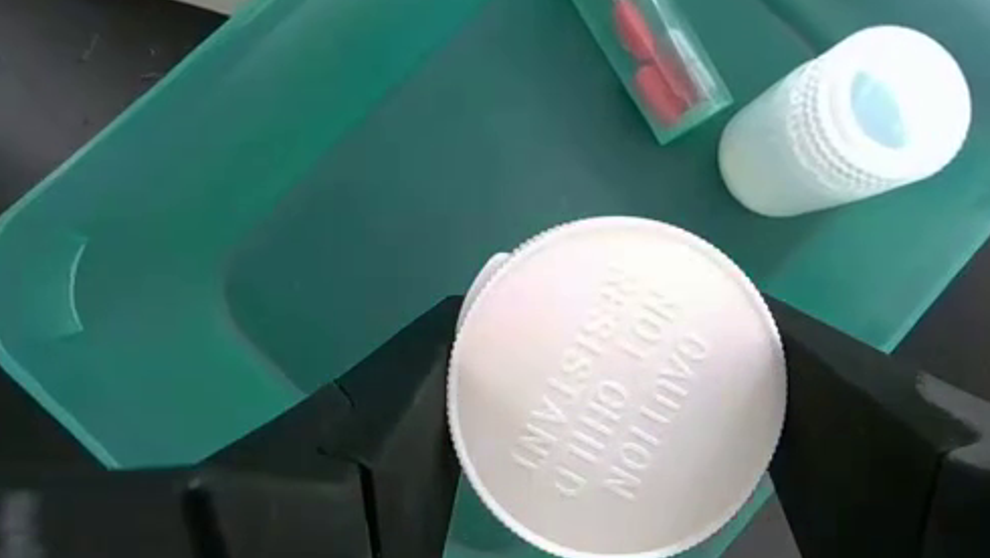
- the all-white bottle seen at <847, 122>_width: 31 millimetres.
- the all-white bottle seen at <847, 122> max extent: 61 millimetres.
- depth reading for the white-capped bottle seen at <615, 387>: 84 millimetres.
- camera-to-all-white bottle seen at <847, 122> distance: 126 millimetres.
